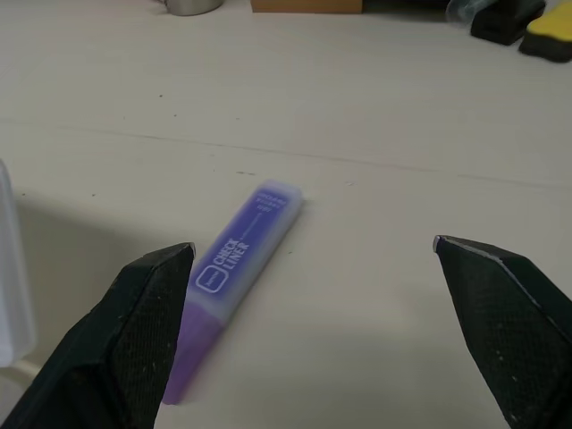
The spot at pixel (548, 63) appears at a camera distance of 0.275 m.
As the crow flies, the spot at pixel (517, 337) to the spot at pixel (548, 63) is 0.301 m.
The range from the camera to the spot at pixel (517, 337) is 0.067 m.
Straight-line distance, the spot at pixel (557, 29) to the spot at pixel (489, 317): 0.312 m.
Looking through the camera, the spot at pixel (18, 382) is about 0.133 m away.
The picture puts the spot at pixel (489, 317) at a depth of 0.076 m.
